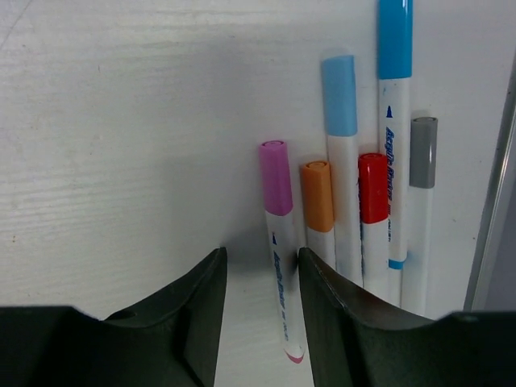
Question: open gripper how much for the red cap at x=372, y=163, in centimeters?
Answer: ~1.2 cm

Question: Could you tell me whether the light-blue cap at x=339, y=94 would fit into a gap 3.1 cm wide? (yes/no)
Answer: yes

